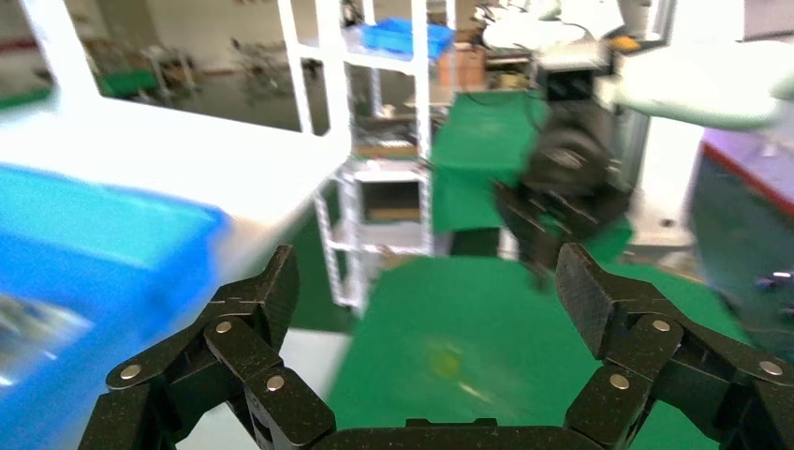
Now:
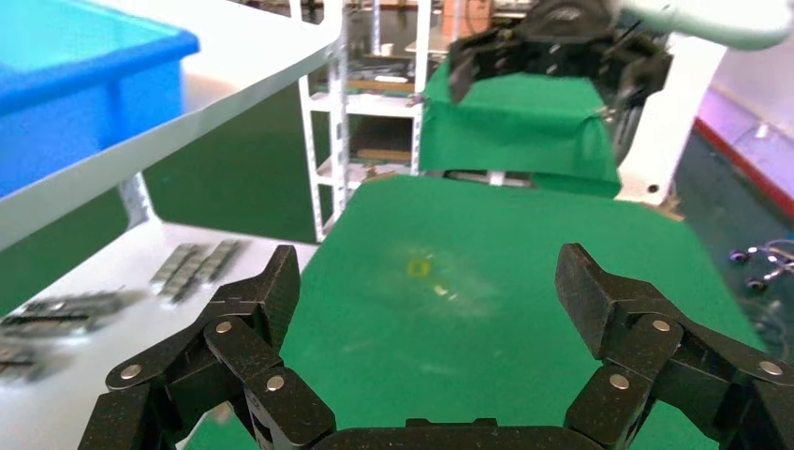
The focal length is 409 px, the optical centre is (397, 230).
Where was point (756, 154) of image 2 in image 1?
[767, 172]
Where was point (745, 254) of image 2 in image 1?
[773, 280]
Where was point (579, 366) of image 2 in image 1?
out of view
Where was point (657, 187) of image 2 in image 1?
[671, 222]
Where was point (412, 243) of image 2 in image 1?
[437, 336]
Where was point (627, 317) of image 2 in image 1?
on the gripper
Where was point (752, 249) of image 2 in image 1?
[782, 273]
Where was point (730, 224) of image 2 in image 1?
[754, 247]
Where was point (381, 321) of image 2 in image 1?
hidden
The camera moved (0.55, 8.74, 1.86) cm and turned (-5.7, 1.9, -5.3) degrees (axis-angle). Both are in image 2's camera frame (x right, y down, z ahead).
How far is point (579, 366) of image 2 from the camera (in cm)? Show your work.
In image 1: out of view, so can't triangulate
Estimated depth ~ 46.8 cm
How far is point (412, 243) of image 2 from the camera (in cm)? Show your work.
In image 1: (437, 336)
Lens distortion: small
Without the rotation = (437, 336) rotated by (5.7, -1.9, 5.3) degrees = (415, 296)
Shift in y = 296 - 243 = 53 px
Pixels from centre = 296 - 230 = 66 px
Depth = (focal length * move down - pixels from centre * move ahead) / shift = (409 * 8.74 - 66 * 1.86) / 53 = (3574.66 - 122.76) / 53 = 3451.9 / 53 = 65.1 cm
